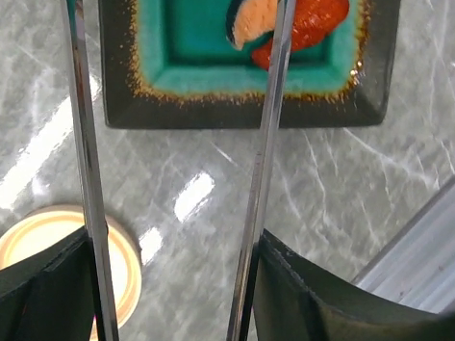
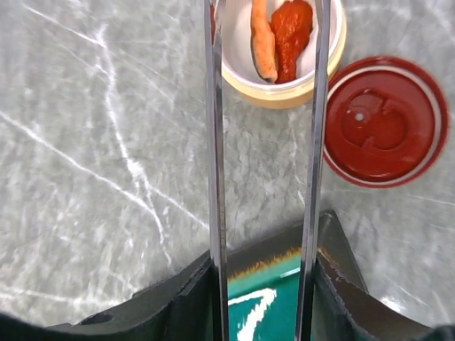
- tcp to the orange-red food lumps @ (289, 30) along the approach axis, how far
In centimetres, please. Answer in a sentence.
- Depth-wise, along the approach, the orange-red food lumps @ (289, 30) lie in front of the fingers by 22.6 cm.
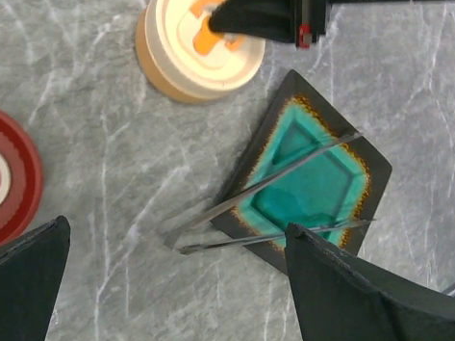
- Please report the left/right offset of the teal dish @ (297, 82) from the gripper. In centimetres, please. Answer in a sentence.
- The left/right displacement of the teal dish @ (297, 82) relative to the tool tip is 12.7 cm right.
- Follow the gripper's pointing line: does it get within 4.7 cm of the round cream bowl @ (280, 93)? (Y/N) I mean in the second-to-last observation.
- Y.
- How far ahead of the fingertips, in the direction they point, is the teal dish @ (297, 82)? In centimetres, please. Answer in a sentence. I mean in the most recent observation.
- The axial distance from the jaws to the teal dish @ (297, 82) is 29.3 cm.
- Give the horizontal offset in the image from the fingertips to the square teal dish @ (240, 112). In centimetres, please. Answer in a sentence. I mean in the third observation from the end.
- The off-center distance of the square teal dish @ (240, 112) from the gripper centerline is 4.0 cm right.
